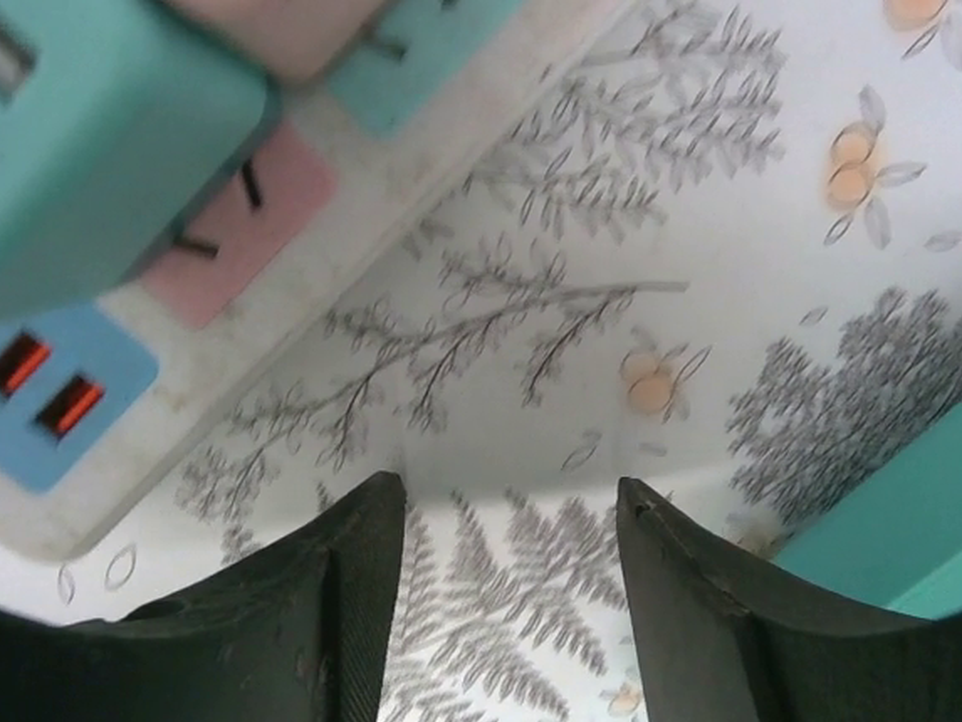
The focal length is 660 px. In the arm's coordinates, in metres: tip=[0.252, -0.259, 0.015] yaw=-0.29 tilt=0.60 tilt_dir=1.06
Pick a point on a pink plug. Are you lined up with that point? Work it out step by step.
Pink plug: pixel (291, 34)
Spot straight below the gripper: (504, 477)
Error right in the picture ≈ -0.031 m
Error up in the picture ≈ 0.078 m
Picture right, in the arm's axes = (cos(yaw), sin(yaw)) = (cos(-0.29), sin(-0.29)) = (0.958, -0.286)
Picture up, in the arm's axes = (-sin(yaw), cos(yaw)) = (0.286, 0.958)
Move = error right × picture right + error up × picture up = -0.031 × (0.958, -0.286) + 0.078 × (0.286, 0.958) = (-0.007, 0.084) m
New position = tip + move = (0.252, -0.259) + (-0.007, 0.084) = (0.245, -0.175) m
Distance to move = √((-0.007)² + 0.084²) = 0.084 m
Lined up (within 0.02 m)? 0.084 ≥ 0.02, so no
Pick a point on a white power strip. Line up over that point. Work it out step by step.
White power strip: pixel (392, 180)
Spot straight below the gripper: (504, 477)
Error right in the picture ≈ -0.021 m
Error up in the picture ≈ 0.065 m
Picture right, in the arm's axes = (cos(yaw), sin(yaw)) = (cos(-0.29), sin(-0.29)) = (0.958, -0.286)
Picture up, in the arm's axes = (-sin(yaw), cos(yaw)) = (0.286, 0.958)
Move = error right × picture right + error up × picture up = -0.021 × (0.958, -0.286) + 0.065 × (0.286, 0.958) = (-0.002, 0.068) m
New position = tip + move = (0.252, -0.259) + (-0.002, 0.068) = (0.250, -0.191) m
Distance to move = √((-0.002)² + 0.068²) = 0.068 m
Already lined up (within 0.02 m)? 0.068 ≥ 0.02, so no
